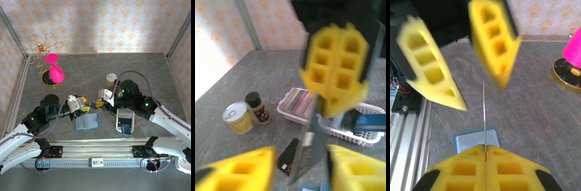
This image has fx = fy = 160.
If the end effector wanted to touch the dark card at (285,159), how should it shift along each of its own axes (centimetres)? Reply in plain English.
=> 3.2 cm left, 23.1 cm down and 20.5 cm forward to get there.
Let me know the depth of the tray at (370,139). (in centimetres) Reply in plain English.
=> Estimated at 33.9 cm.
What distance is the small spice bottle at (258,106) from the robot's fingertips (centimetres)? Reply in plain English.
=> 34.3 cm, roughly.
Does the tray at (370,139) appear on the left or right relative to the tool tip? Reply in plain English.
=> My answer: right.
